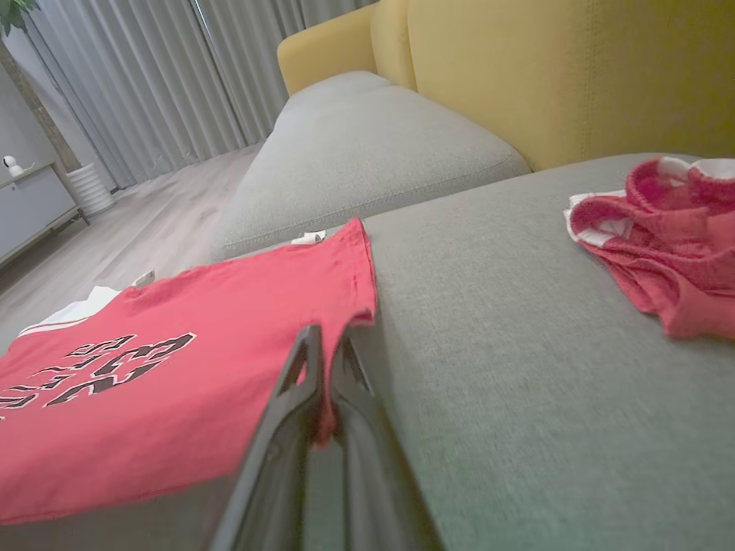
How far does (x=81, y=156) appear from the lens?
323.8 cm

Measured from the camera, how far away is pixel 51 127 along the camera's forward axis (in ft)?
8.924

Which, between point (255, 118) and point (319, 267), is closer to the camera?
point (319, 267)

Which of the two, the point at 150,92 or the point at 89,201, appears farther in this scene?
the point at 150,92

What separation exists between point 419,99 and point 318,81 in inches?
72.78

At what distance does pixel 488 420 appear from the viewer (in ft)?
0.616

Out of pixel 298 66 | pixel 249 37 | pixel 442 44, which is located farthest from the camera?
pixel 249 37

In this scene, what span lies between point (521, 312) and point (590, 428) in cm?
8.1

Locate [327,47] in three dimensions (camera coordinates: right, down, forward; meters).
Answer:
(-0.268, -1.486, 2.537)

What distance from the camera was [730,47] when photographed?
48.0cm

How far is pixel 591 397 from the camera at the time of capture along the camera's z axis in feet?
0.618

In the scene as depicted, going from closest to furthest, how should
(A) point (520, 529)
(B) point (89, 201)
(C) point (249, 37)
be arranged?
(A) point (520, 529), (B) point (89, 201), (C) point (249, 37)

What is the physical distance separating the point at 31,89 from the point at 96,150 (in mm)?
930

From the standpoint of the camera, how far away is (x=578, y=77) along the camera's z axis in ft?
1.703

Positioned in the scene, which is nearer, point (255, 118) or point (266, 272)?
point (266, 272)

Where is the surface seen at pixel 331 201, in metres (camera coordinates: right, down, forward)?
(-0.058, -0.118, 0.612)

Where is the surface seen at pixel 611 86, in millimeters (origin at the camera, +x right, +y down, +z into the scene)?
(297, -231, 506)

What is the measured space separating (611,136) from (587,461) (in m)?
0.502

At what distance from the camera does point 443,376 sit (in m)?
0.214

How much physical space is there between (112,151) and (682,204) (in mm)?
4430

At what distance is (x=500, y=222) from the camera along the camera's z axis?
348 mm

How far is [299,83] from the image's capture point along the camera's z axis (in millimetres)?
2653

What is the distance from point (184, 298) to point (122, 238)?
221.5 centimetres
